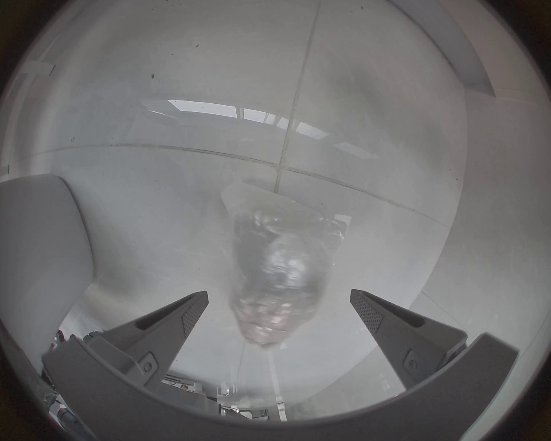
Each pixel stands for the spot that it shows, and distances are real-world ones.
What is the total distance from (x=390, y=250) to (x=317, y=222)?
154mm

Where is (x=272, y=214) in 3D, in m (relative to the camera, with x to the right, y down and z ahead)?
(-0.003, -0.006, 0.140)

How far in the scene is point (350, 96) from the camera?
119 mm

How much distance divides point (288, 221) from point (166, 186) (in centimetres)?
12.1

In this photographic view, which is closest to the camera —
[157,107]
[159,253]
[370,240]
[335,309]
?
[157,107]

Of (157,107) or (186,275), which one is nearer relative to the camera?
(157,107)

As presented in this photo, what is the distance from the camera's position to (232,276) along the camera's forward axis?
159 mm

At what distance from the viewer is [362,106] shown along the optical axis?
0.410 ft

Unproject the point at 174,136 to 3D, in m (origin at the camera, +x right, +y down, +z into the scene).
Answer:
(-0.090, -0.074, 0.105)

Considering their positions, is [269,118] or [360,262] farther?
[360,262]

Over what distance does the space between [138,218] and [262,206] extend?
13.1cm

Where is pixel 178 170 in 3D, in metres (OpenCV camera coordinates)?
(-0.088, -0.046, 0.116)

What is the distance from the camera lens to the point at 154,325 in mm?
41

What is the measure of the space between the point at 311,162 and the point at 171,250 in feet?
0.558

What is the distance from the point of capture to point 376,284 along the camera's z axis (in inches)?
8.77

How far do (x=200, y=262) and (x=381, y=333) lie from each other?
16.5 cm

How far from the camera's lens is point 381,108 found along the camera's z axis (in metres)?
0.128

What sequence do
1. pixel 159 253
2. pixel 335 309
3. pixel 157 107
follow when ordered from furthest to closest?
pixel 335 309, pixel 159 253, pixel 157 107

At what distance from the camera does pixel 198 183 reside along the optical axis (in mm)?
124

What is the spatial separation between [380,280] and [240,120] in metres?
0.311

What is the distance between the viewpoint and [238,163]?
0.125 meters

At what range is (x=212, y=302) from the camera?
167mm

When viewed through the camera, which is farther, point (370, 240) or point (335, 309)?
point (335, 309)
